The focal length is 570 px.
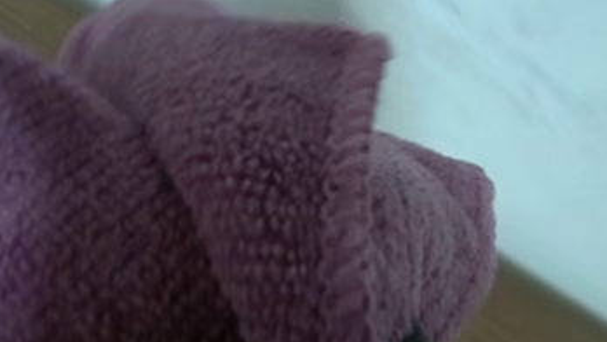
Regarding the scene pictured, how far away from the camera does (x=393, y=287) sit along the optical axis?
0.08m

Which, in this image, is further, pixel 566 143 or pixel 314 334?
pixel 566 143

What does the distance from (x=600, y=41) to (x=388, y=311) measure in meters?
0.26

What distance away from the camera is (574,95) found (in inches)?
12.16

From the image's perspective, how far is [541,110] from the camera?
0.33 m

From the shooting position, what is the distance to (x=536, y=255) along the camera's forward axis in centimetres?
44.1

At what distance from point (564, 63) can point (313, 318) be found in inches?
10.79

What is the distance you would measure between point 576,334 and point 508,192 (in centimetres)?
15.1

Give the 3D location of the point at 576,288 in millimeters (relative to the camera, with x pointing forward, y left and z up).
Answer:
(458, -225, -97)

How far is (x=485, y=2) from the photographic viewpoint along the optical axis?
0.28 meters

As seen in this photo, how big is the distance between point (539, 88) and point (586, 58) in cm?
3.4

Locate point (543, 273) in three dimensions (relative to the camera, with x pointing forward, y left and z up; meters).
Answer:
(0.450, -0.194, -0.082)

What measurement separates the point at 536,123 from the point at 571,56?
0.194ft

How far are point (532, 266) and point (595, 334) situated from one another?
0.09m

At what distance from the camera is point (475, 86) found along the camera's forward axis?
1.081 feet

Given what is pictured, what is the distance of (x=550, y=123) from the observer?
1.095 feet

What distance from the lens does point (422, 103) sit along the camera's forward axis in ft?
1.17

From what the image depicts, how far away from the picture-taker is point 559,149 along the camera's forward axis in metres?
0.35

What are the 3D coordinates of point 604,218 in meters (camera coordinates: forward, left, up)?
(0.392, -0.216, -0.035)
